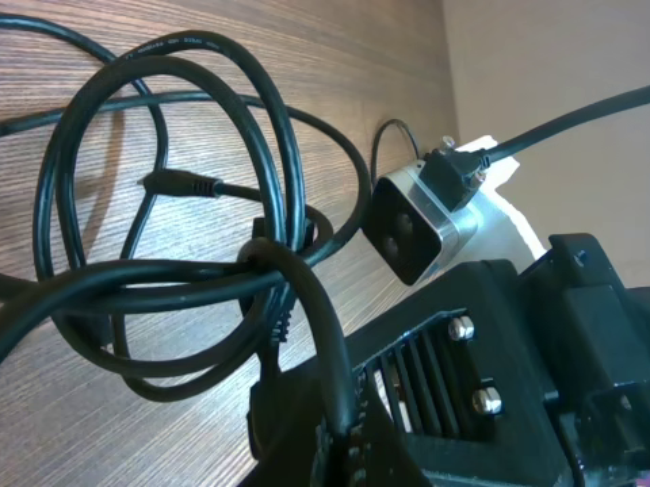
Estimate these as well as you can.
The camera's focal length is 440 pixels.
Would point (x=201, y=322) be farther from the viewpoint than point (x=149, y=305)? Return JSON. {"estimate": true}
Judging from the image, how far is point (x=362, y=333) from point (x=201, y=322)? Give it in meters. Return JSON. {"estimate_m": 0.168}
What's the depth to point (x=436, y=448)? Give it in meters. Return JSON. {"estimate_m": 0.106}
Estimate the distance between the camera and point (x=603, y=91). Give it in meters. Return JSON. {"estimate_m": 0.712}
